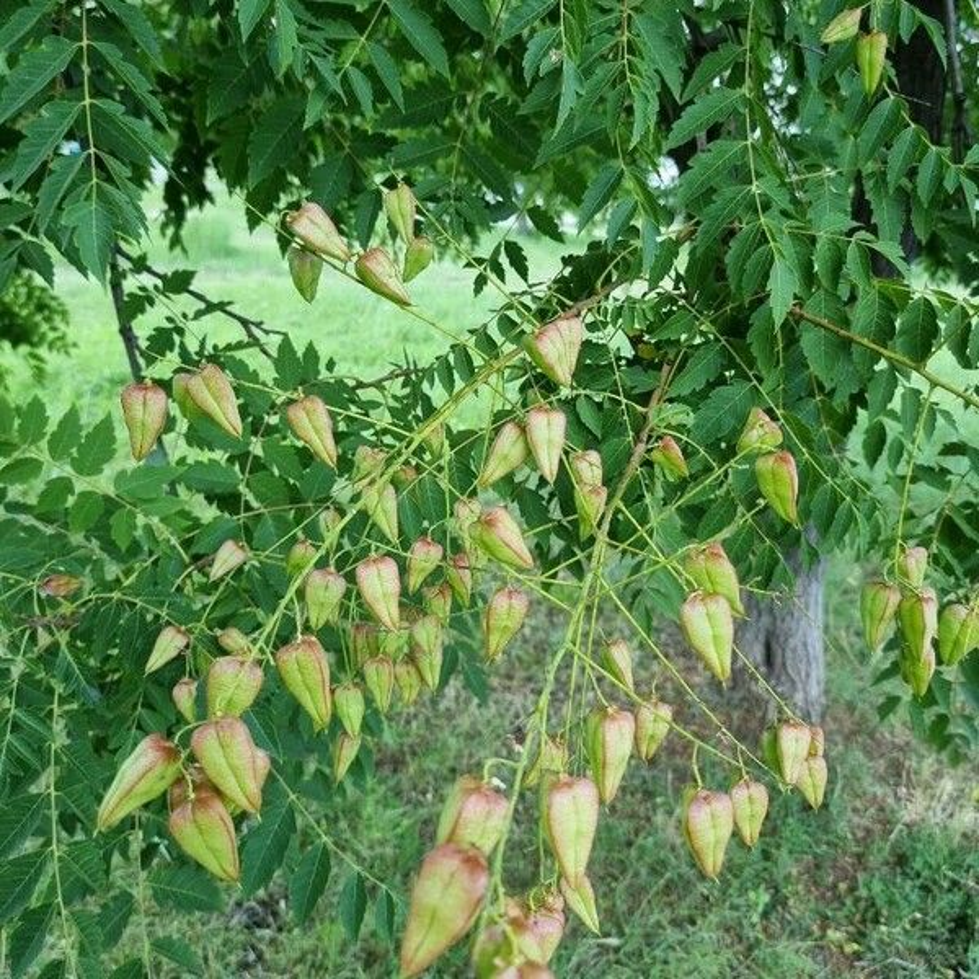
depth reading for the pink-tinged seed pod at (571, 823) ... 76.3 cm.
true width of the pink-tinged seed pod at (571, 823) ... 2.4 cm.
